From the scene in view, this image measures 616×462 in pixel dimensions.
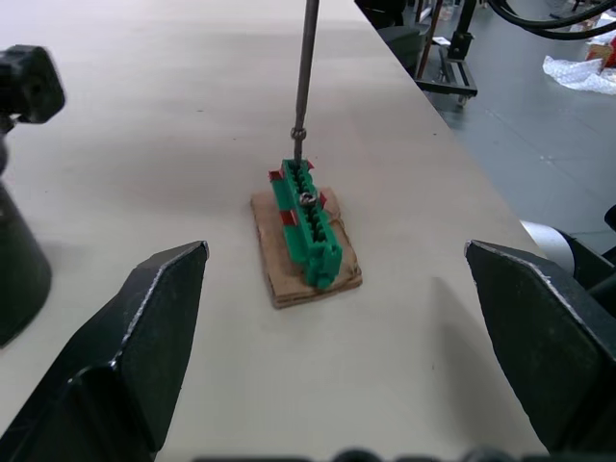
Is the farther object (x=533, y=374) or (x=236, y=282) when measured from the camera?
(x=236, y=282)

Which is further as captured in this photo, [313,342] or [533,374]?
[313,342]

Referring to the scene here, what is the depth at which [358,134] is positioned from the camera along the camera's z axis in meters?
0.184

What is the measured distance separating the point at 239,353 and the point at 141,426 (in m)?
0.033

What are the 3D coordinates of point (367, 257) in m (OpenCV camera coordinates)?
(0.019, 0.009, 0.122)

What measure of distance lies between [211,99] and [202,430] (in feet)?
0.563

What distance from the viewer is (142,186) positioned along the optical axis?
144 mm

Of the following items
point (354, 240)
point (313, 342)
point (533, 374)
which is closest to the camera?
point (533, 374)

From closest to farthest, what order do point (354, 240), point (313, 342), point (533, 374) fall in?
point (533, 374)
point (313, 342)
point (354, 240)

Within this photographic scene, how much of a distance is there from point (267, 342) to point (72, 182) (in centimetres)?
10.3

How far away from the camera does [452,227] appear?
0.134 m

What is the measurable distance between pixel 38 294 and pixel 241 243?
5.7cm

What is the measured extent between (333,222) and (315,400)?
57 mm

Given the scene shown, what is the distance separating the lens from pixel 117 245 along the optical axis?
121 mm

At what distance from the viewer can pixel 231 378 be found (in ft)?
0.295

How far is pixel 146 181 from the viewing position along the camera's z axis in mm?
147

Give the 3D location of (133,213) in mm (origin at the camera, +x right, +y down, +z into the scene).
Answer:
(-61, -6, 133)

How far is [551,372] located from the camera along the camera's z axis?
66 mm

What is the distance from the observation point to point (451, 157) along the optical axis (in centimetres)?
17.2

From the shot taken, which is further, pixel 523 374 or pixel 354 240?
pixel 354 240

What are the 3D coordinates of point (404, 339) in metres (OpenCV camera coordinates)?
(0.026, 0.029, 0.100)

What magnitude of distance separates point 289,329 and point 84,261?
6.7cm

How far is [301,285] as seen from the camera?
0.353ft
